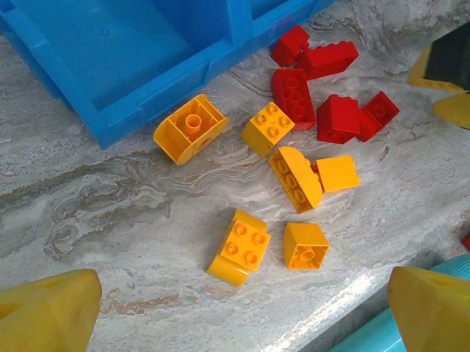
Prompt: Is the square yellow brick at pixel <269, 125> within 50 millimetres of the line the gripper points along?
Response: yes

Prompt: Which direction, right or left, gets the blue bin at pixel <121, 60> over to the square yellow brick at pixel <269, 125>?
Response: right

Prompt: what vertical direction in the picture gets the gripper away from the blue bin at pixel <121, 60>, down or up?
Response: down

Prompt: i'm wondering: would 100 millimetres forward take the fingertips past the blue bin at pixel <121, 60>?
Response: no

